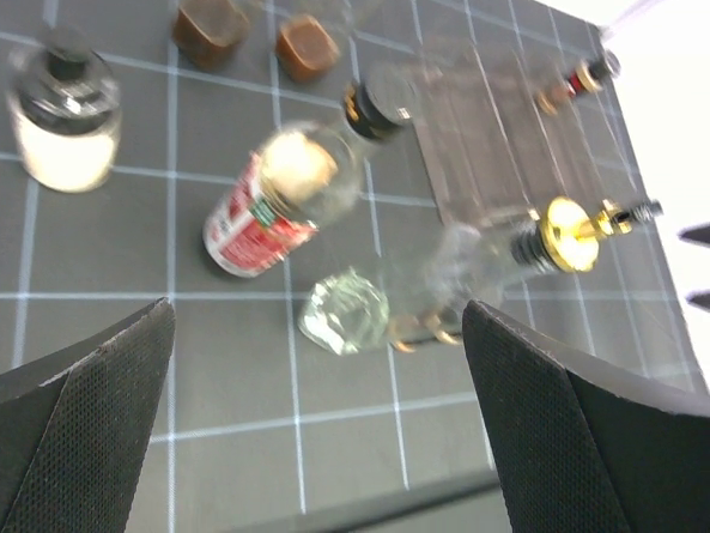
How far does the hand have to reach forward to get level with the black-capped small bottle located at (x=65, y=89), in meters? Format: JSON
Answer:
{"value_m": 0.167}
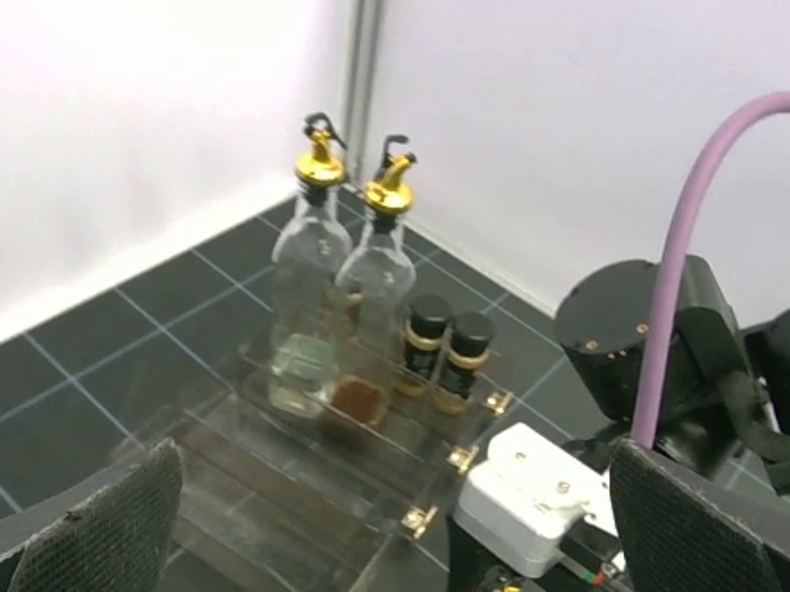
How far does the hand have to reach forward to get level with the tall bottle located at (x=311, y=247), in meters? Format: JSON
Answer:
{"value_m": 0.347}
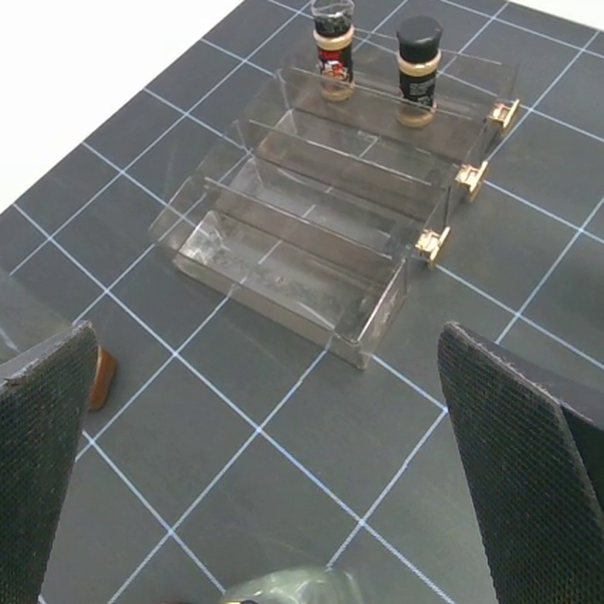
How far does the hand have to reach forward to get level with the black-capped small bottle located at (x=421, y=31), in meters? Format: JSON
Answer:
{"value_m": 0.404}
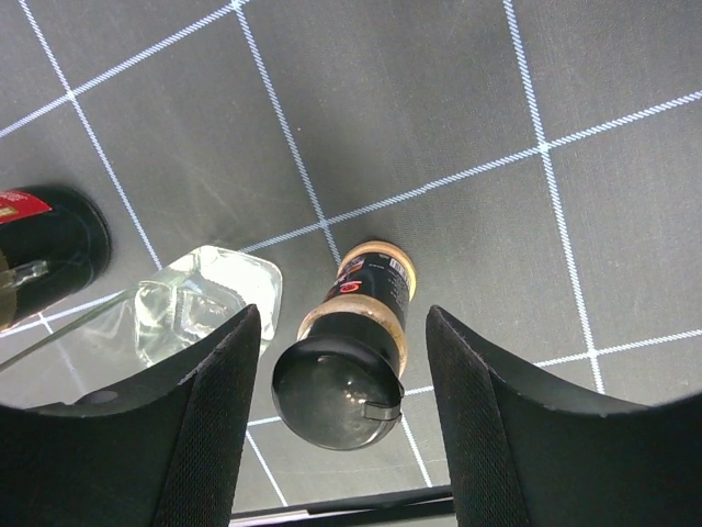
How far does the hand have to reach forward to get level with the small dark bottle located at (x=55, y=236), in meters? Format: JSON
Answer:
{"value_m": 0.071}
